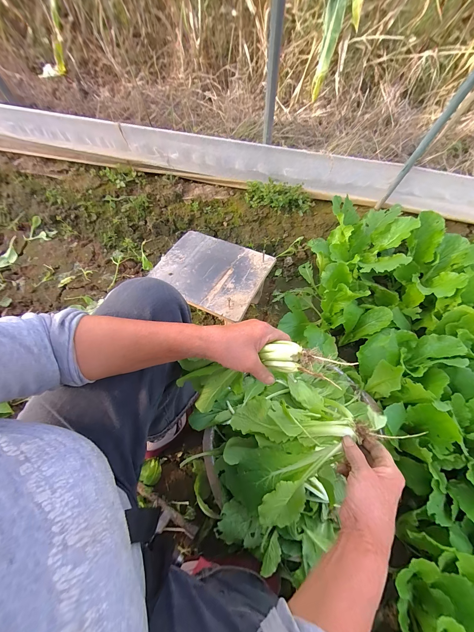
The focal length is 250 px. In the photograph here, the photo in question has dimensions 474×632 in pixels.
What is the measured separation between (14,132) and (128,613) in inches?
50.21

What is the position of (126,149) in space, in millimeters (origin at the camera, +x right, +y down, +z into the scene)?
(-378, -571, 855)

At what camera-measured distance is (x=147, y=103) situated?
1.39m

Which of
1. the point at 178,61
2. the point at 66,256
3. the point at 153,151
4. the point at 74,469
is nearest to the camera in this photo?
the point at 74,469

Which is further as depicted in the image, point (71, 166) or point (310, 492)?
point (71, 166)

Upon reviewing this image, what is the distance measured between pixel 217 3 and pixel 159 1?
39.6 centimetres

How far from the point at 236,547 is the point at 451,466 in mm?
479

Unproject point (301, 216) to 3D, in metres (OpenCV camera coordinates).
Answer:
(0.228, -0.349, 0.877)

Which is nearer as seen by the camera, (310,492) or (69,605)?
(69,605)

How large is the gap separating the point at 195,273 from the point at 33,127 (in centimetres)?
76.3

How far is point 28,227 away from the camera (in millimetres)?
975

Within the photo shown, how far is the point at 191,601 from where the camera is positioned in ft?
1.03

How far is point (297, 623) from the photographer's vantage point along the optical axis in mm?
225

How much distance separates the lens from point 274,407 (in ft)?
1.54

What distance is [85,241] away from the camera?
38.18 inches

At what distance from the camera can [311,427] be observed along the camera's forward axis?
413 millimetres

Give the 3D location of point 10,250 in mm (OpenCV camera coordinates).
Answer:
(-856, -248, 942)

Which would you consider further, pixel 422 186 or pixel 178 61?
pixel 178 61

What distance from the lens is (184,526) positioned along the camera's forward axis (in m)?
0.56

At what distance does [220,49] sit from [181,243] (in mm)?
2111

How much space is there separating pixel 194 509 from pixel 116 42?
6.736 feet

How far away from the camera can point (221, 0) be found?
1451 millimetres

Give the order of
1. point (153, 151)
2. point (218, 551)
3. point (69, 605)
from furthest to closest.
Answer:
point (153, 151) → point (218, 551) → point (69, 605)
